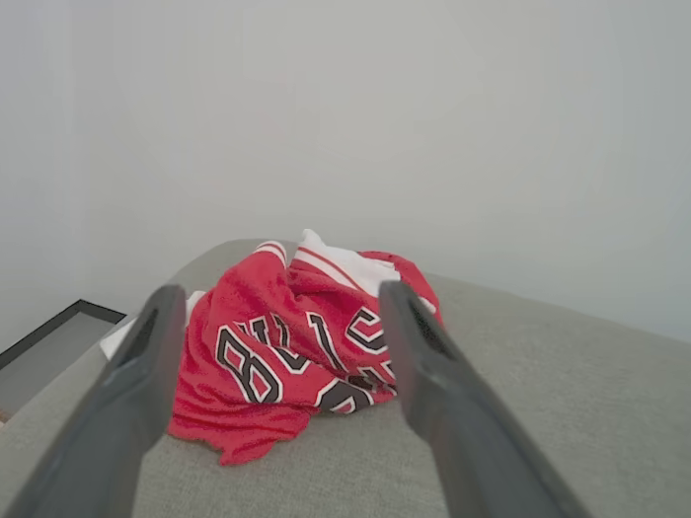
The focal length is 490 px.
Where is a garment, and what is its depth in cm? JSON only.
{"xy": [284, 351], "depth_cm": 30.1}
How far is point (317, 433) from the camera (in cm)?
28.6
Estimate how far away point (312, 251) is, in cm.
36.0
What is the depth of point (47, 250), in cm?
84.4
